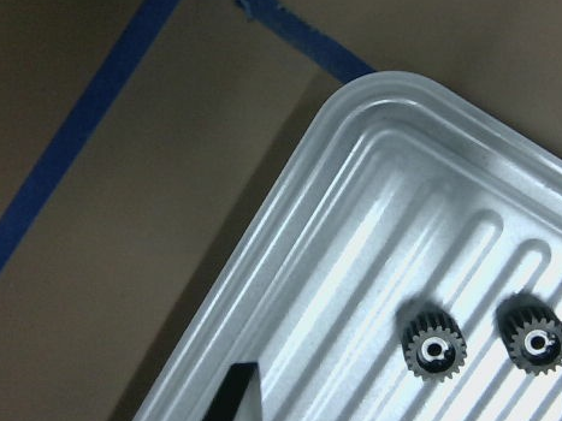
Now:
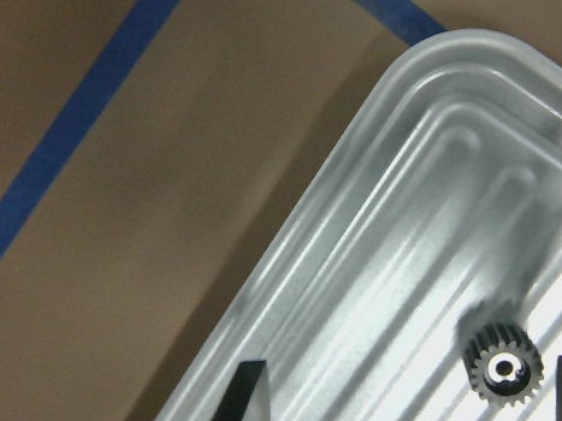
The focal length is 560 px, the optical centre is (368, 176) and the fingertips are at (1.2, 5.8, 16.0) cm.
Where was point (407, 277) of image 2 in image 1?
[351, 277]
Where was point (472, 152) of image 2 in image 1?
[399, 169]
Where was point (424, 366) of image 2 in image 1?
[369, 352]
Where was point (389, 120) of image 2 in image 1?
[329, 146]
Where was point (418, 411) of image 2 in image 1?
[366, 391]
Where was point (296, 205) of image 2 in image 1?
[253, 220]
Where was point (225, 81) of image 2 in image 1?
[189, 117]
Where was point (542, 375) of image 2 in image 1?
[465, 354]
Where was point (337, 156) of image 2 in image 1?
[285, 178]
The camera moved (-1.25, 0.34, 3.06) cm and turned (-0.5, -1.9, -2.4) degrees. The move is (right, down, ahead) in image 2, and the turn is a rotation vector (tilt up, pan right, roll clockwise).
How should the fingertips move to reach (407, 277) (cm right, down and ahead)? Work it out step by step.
In image 1: (351, 277)
Lens distortion: small
With the camera's turn undone = (351, 277) rotated by (0.5, 1.9, 2.4) degrees = (365, 271)
Parallax in x = 365 - 407 = -42 px
Pixels from centre = 365 - 368 = -3 px
Depth = (focal length · move right - pixels from centre · move ahead) / parallax = (560 · (-1.25) - (-3) · 3.06) / (-42) = (-700 - (-9.18)) / (-42) = -690.82 / (-42) = 16.4 cm
Right of the camera = (x - centre x) · depth / focal length = (407 - 368) · 16.4 / 560 = 1.1 cm
Down from the camera = (y - centre y) · depth / focal length = (277 - 176) · 16.4 / 560 = 3.0 cm
From the fingertips = (right, down, depth) - fingertips = (1.1, 3.0, 16.4) - (1.2, 5.8, 16.0) = (-0.1, -2.8, 0.4) cm
Would the fingertips close on that exact spot? no
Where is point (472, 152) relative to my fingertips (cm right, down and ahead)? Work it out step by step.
In image 1: (399, 169)
Lens distortion: small
With the camera's turn undone = (399, 169) rotated by (0.5, 1.9, 2.4) degrees = (418, 166)
Parallax in x = 418 - 472 = -54 px
Pixels from centre = 418 - 368 = 50 px
Depth = (focal length · move right - pixels from centre · move ahead) / parallax = (560 · (-1.25) - 50 · 3.06) / (-54) = (-700 - 153) / (-54) = -853 / (-54) = 15.8 cm
Right of the camera = (x - centre x) · depth / focal length = (472 - 368) · 15.8 / 560 = 2.9 cm
Down from the camera = (y - centre y) · depth / focal length = (152 - 176) · 15.8 / 560 = -0.7 cm
From the fingertips = (right, down, depth) - fingertips = (2.9, -0.7, 15.8) - (1.2, 5.8, 16.0) = (1.7, -6.5, -0.2) cm
Would the fingertips close on that exact spot? no
